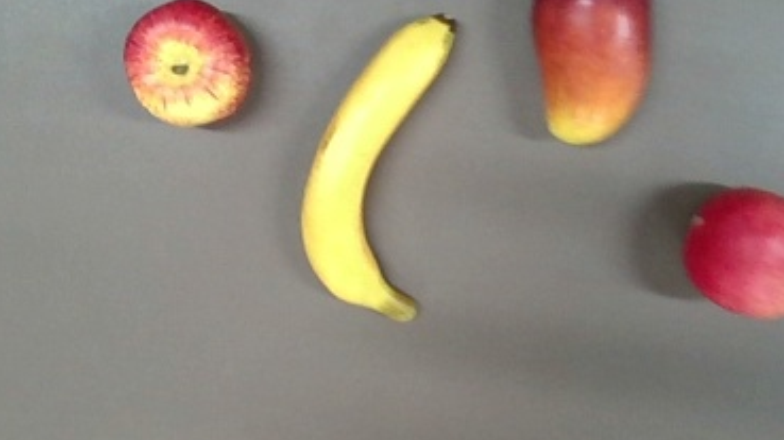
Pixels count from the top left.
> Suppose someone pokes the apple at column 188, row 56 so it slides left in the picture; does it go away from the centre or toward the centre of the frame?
Away from the centre.
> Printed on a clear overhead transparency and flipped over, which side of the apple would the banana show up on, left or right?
Left.
